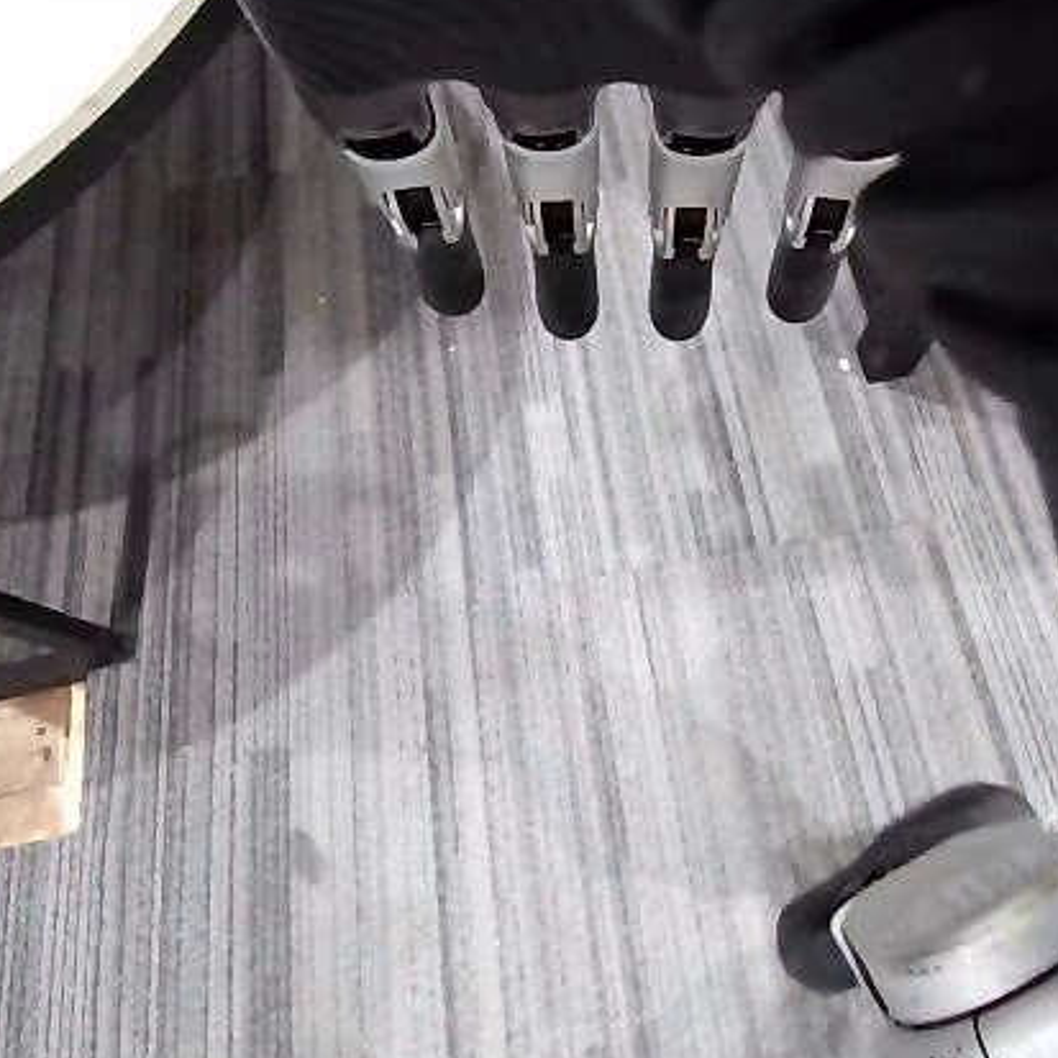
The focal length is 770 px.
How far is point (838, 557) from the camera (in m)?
0.599
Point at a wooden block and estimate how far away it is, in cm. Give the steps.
Location: (3, 772)
Edge pixels: (6, 700), (6, 846)
Size in the image = 846 − 700 = 146 px
Physical size ≈ 10.1 cm
Depth = focal length × physical size / size in the image = 770 × 10.1 / 146 = 53.3 cm
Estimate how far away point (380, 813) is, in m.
0.533
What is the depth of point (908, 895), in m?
0.319
